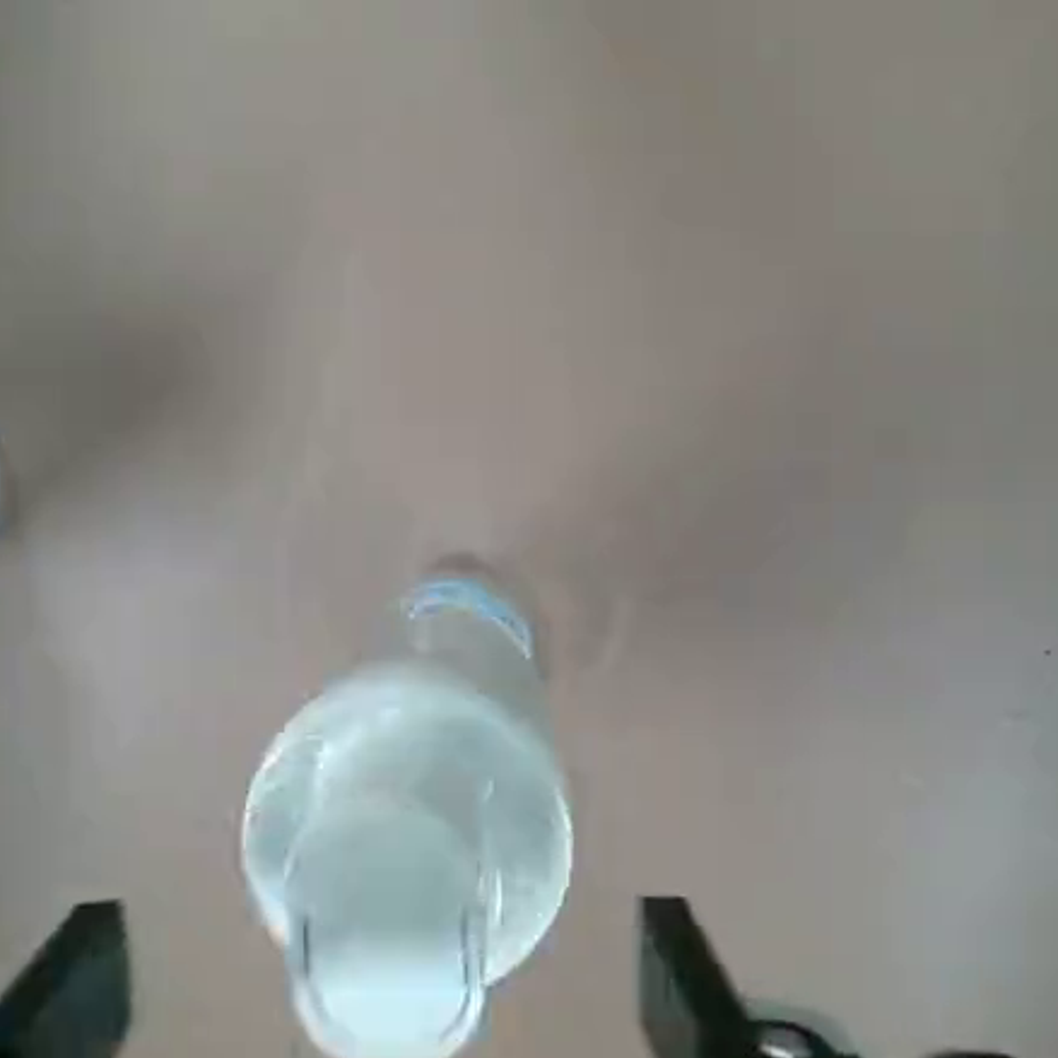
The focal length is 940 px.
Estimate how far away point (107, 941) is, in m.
0.133
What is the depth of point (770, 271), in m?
0.365
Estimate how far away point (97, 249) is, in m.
0.376
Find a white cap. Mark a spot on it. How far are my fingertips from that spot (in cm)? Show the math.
Where the fingertips would meet: pixel (390, 909), depth ≈ 15.6 cm
White cap: pixel (386, 950), depth ≈ 15.4 cm
Forward = object depth − fingertip depth = 15.4 − 15.6 = -0.2 cm
Right of the fingertips ≈ -0.1 cm
Down from the fingertips ≈ 0.6 cm
Total distance = √(forward² + right² + down²) = √((-0.2)² + (-0.1)² + 0.6²) = 0.6 cm
